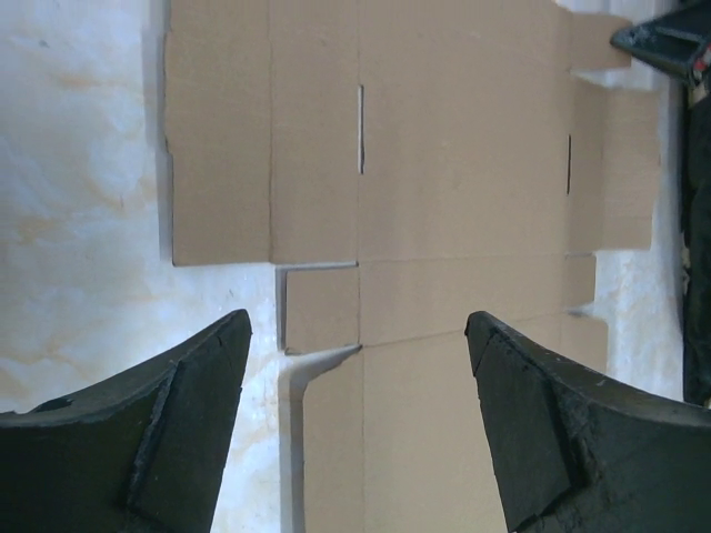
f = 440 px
Find the distance between the brown sheet at 467,167 and the camera.
approximately 35.7 centimeters

Find the distance between point 528,394 and the camera.
approximately 9.7 centimeters

Find the distance between point 3,177 and the camera.
approximately 19.3 centimeters

